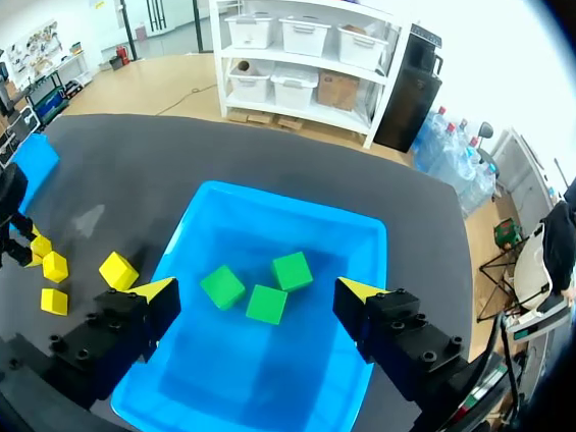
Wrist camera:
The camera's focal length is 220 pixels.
the spot at pixel (242, 31) farther than the spot at pixel (215, 148) by	60.9cm.
depth reading for the spot at pixel (393, 202)	28.4cm.
the spot at pixel (204, 74) depth	188.6cm.
distance the spot at pixel (242, 31) to the spot at pixel (124, 111)	148.2cm.
the spot at pixel (124, 111) minus the spot at pixel (177, 167) depth	122.1cm.
real distance the spot at pixel (204, 74) to the spot at pixel (177, 167)	231.6cm.
